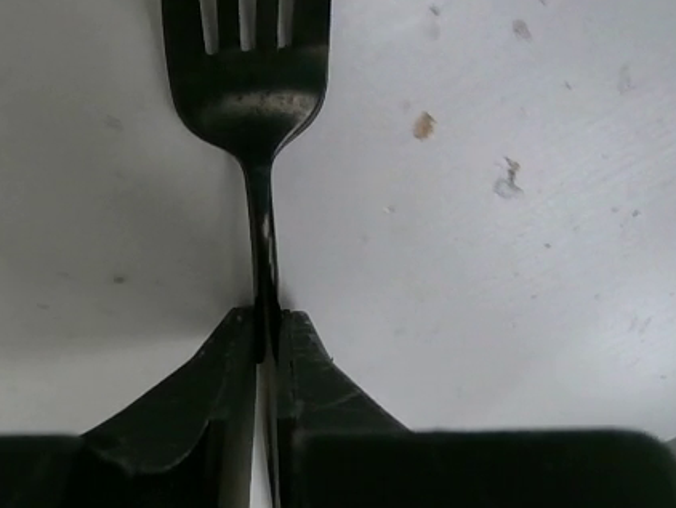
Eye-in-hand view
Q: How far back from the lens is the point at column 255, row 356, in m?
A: 0.128m
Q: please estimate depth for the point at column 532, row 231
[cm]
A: 15.4cm
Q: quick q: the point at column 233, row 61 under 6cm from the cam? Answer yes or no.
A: No
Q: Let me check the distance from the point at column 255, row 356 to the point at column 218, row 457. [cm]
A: 5.5cm
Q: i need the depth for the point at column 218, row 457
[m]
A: 0.074m
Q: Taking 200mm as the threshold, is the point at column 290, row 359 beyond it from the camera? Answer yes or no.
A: No
